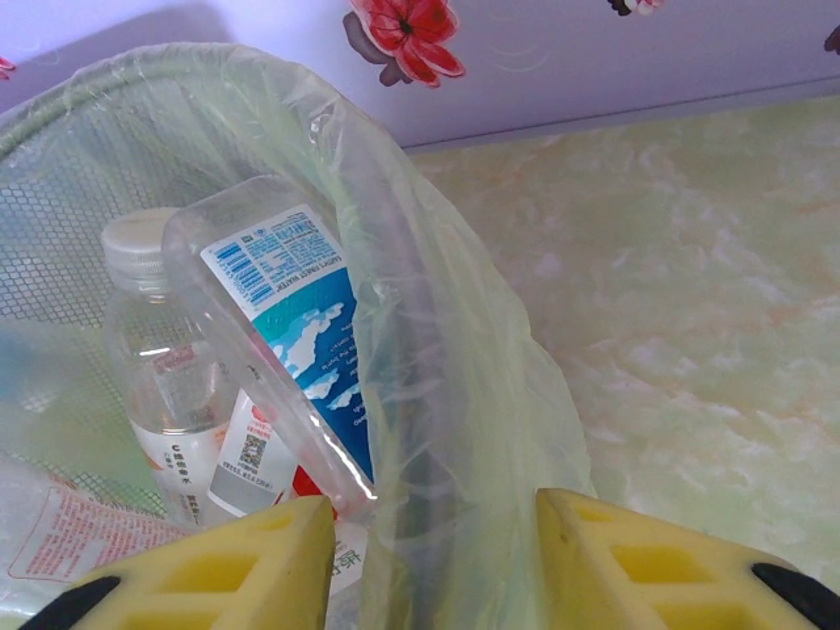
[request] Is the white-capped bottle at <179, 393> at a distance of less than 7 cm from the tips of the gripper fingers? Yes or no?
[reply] no
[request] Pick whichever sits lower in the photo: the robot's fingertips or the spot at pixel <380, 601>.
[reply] the spot at pixel <380, 601>
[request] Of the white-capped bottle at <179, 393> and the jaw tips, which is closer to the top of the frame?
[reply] the white-capped bottle at <179, 393>
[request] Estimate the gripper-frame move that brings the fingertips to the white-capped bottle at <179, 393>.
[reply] left: 11.0 cm, down: 5.3 cm and forward: 12.1 cm
